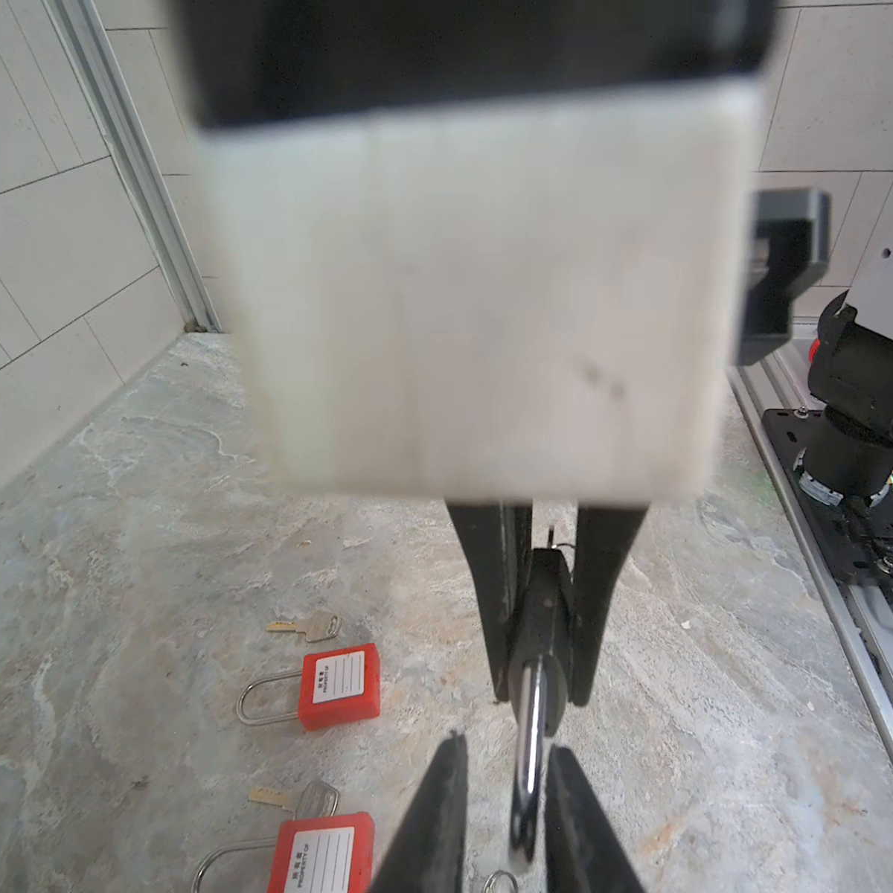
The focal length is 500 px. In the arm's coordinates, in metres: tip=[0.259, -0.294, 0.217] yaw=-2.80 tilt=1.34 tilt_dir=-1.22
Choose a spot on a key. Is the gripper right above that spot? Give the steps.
Key: pixel (319, 627)
Spot straight below the gripper: (495, 762)
Error right in the picture ≈ -0.138 m
Error up in the picture ≈ 0.172 m
Picture right, in the arm's axes = (cos(yaw), sin(yaw)) = (cos(-2.80), sin(-2.80)) = (-0.942, -0.335)
Picture up, in the arm's axes = (-sin(yaw), cos(yaw)) = (0.335, -0.942)
Move = error right × picture right + error up × picture up = -0.138 × (-0.942, -0.335) + 0.172 × (0.335, -0.942) = (0.188, -0.116) m
New position = tip + move = (0.259, -0.294) + (0.188, -0.116) = (0.447, -0.410) m
Distance to move = √(0.188² + (-0.116)²) = 0.221 m
Lined up (within 0.02 m)? 0.221 ≥ 0.02, so no
